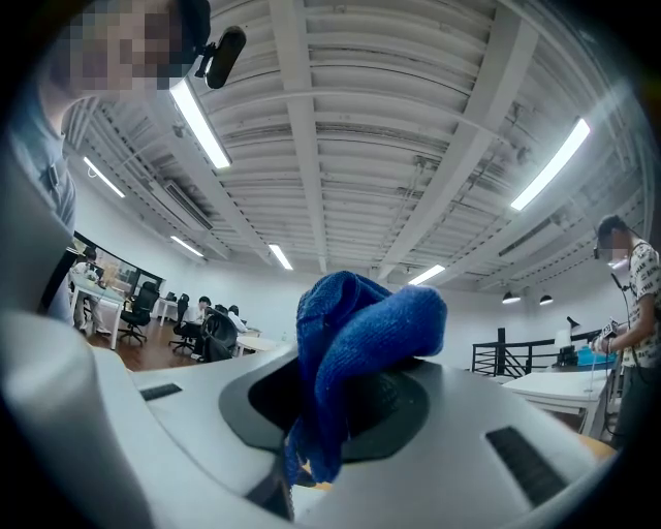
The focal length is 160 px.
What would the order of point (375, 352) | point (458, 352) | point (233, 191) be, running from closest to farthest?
point (375, 352) < point (233, 191) < point (458, 352)

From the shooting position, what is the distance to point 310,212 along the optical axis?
2.230 meters

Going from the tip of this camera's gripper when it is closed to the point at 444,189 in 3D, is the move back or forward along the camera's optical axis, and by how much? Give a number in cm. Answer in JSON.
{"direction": "forward", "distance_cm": 125.8}

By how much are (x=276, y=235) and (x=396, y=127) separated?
301.2 centimetres

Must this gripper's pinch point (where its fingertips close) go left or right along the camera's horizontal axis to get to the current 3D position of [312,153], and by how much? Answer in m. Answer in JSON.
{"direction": "left", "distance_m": 0.167}

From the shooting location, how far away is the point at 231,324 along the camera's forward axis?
2.186 feet

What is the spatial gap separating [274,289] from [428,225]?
3665 mm

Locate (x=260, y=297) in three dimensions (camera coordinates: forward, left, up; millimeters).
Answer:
(3861, 1793, -875)

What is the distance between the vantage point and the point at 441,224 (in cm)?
224.1

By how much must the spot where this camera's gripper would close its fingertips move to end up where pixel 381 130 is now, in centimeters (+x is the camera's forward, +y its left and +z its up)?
(111.5, -52.1, 136.1)

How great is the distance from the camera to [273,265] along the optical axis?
4181 mm

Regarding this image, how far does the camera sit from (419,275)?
9.521 ft

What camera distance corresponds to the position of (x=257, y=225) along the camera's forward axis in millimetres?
3187

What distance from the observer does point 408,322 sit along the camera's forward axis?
0.068m

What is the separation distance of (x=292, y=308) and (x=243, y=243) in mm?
2239

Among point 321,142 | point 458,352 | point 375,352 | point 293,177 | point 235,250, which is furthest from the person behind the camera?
point 235,250

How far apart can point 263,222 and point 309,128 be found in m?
2.245

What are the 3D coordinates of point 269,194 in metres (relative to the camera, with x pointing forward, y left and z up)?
(2.324, 0.975, 1.117)

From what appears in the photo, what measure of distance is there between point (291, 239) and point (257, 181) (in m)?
1.605

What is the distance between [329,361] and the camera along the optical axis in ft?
0.231

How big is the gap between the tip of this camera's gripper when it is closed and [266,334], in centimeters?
408.5

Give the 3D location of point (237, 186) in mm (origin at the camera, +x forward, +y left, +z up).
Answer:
(2185, 1503, 1260)

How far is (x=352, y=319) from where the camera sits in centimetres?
8.2

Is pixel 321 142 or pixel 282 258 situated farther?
pixel 282 258

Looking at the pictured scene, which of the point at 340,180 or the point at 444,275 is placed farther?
the point at 444,275

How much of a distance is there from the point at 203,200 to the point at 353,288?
366.0cm

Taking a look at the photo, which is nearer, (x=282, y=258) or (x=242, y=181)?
(x=242, y=181)
